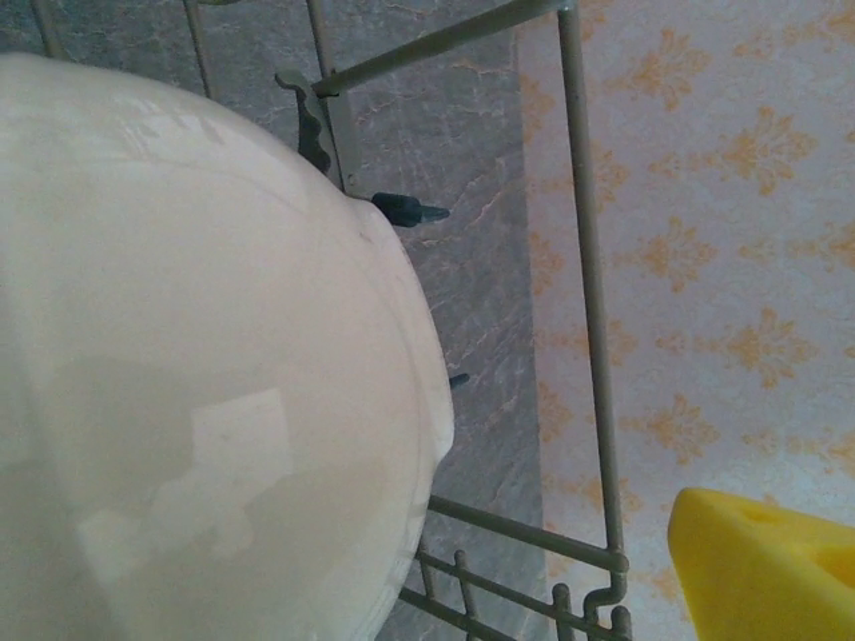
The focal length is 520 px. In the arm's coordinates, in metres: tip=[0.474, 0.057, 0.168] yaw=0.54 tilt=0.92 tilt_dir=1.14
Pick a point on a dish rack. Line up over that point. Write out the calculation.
Dish rack: at (327, 136)
Spot straight below the gripper: (138, 413)
Offset right in the image ≈ 0.032 m
Offset up in the image ≈ 0.095 m
Image right, in the arm's axes = (cos(yaw), sin(yaw)) = (cos(0.54), sin(0.54)) = (0.858, 0.514)
Image up, in the arm's axes = (-sin(yaw), cos(yaw)) = (-0.514, 0.858)
Move = offset right * image right + offset up * image up = 0.032 * (0.858, 0.514) + 0.095 * (-0.514, 0.858) = (-0.021, 0.098) m
Target = tip + move = (0.474, 0.057) + (-0.021, 0.098) = (0.453, 0.155) m
Distance to move = sqrt((-0.021)^2 + 0.098^2) = 0.100 m
Already lined up (within 0.02 m)? 0.100 >= 0.02, so no
